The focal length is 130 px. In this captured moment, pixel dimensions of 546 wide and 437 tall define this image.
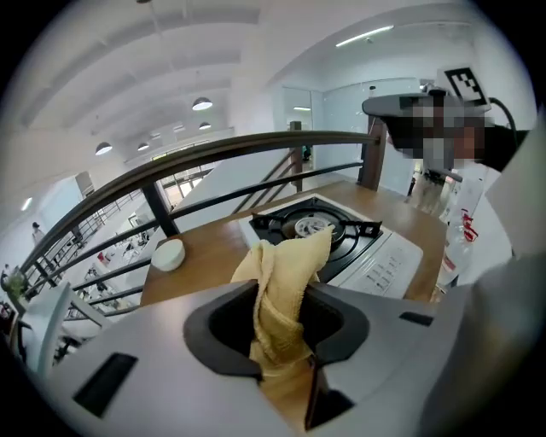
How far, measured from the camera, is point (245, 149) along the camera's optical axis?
49.0cm

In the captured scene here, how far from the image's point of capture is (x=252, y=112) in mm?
3221

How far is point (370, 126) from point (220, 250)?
4.901ft

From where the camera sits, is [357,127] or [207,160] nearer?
[207,160]

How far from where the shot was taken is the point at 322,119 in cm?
312.1

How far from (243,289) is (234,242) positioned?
30.8cm

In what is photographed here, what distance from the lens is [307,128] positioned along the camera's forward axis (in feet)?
10.48

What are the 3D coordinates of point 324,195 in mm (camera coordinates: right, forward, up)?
(239, 577, 107)

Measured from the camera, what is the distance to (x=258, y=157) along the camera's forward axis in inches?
80.33

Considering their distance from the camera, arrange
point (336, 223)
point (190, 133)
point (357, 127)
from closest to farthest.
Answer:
1. point (336, 223)
2. point (357, 127)
3. point (190, 133)

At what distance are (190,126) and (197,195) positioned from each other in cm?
469.1

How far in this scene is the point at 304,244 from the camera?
98 millimetres

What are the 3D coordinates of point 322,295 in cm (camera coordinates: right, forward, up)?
(2.9, 6.7, -4.6)

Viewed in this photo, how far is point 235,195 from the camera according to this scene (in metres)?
0.58

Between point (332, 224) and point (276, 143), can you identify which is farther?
point (276, 143)

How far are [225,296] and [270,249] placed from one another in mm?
45

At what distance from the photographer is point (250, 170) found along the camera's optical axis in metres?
2.06

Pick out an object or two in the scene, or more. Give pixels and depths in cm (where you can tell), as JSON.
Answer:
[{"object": "stove", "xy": [341, 235], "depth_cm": 22.0}, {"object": "small white round dish", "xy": [168, 253], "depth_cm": 29.9}, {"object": "cloth", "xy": [281, 291], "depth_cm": 7.9}, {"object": "person", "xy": [465, 129]}]
